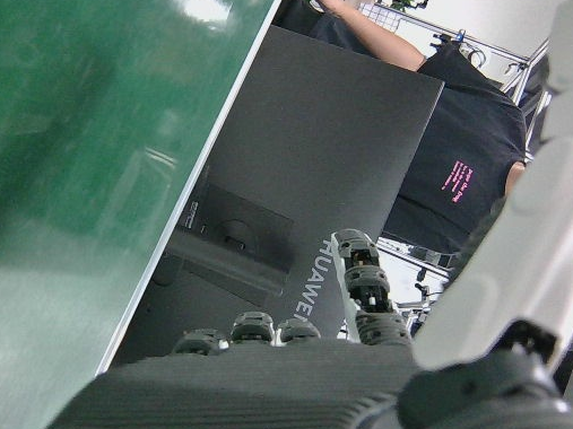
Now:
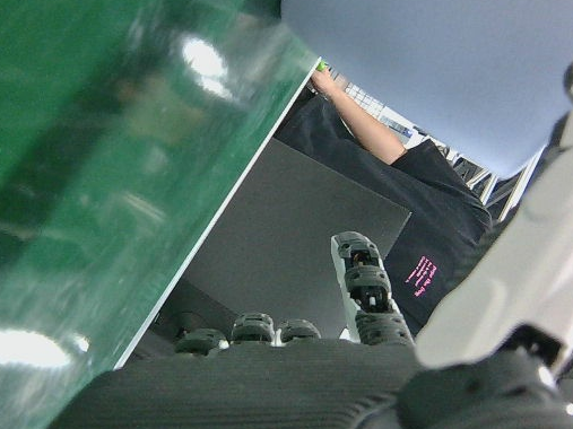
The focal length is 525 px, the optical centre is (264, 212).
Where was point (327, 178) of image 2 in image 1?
[352, 63]
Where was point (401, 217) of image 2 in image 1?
[434, 88]
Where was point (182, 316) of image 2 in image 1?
[227, 225]
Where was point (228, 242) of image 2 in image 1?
[261, 145]
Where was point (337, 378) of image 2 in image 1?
on the gripper
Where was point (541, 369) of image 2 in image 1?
on the gripper
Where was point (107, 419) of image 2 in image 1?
on the gripper
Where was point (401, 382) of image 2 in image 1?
on the gripper
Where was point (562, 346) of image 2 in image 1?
on the gripper
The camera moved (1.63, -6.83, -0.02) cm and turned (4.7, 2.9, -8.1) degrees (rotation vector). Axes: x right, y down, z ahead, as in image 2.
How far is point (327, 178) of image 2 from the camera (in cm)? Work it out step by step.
Match in image 1: (352, 63)
Lens distortion: small
Corrected for the turn = (352, 63) rotated by (-4.7, -2.9, 8.1) degrees = (340, 121)
Shift in y = 121 − 178 = -57 px
Pixels from centre = 121 − 212 = -91 px
Depth = (focal length × move down − pixels from centre × move ahead) / shift = (525 × (-6.83) − (-91) × (-0.02)) / (-57) = (-3585.75 − 1.82) / (-57) = -3587.57 / (-57) = 62.9 cm
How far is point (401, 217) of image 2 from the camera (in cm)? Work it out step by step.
Match in image 1: (434, 88)
Lens distortion: small
Corrected for the turn = (434, 88) rotated by (-4.7, -2.9, 8.1) degrees = (415, 157)
Shift in y = 157 − 217 = -60 px
Pixels from centre = 157 − 212 = -55 px
Depth = (focal length × move down − pixels from centre × move ahead) / shift = (525 × (-6.83) − (-55) × (-0.02)) / (-60) = (-3585.75 − 1.1) / (-60) = -3586.85 / (-60) = 59.8 cm
